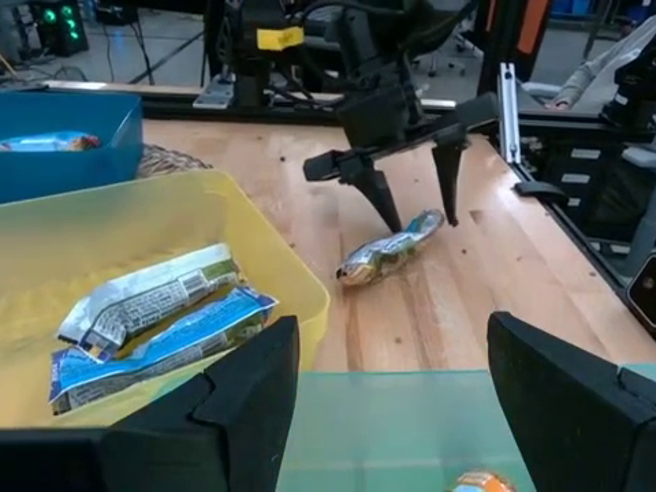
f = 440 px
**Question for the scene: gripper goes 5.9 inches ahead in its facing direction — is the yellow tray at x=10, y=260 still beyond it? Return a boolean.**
true

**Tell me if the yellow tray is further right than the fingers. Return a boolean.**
false

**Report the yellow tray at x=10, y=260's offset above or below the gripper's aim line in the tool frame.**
2.2 inches down

